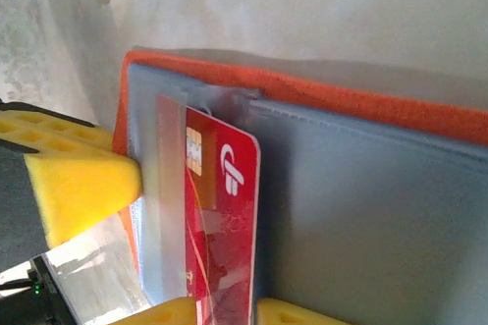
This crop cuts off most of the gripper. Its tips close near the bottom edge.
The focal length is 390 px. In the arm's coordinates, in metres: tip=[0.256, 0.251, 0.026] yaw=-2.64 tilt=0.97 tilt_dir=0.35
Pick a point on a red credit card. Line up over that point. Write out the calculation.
Red credit card: at (221, 227)
Spot straight below the gripper: (231, 315)
Offset right in the picture ~ -0.005 m
Offset up in the picture ~ 0.021 m
Picture right, in the arm's axes = (cos(yaw), sin(yaw)) = (cos(-2.64), sin(-2.64)) = (-0.877, -0.481)
Picture up, in the arm's axes = (-sin(yaw), cos(yaw)) = (0.481, -0.877)
Move = offset right * picture right + offset up * picture up = -0.005 * (-0.877, -0.481) + 0.021 * (0.481, -0.877) = (0.014, -0.016) m
New position = tip + move = (0.256, 0.251) + (0.014, -0.016) = (0.270, 0.235) m
Length of the move = sqrt(0.014**2 + (-0.016)**2) = 0.021 m
Lined up to begin with (within 0.02 m)? 0.021 >= 0.02, so no
